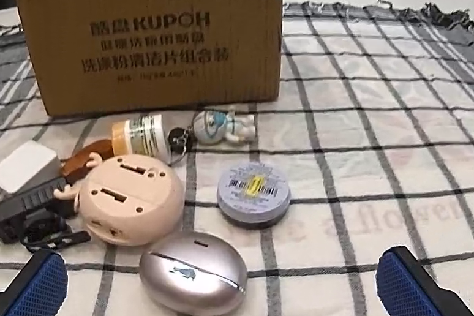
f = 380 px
[request] Would cropping away the right half of this picture keep the cream round gadget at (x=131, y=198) in view?
Options: no | yes
[reply] yes
[request] Which direction, left or right, would a camera pan that heads away from the cream round gadget?
Options: right | left
[reply] right
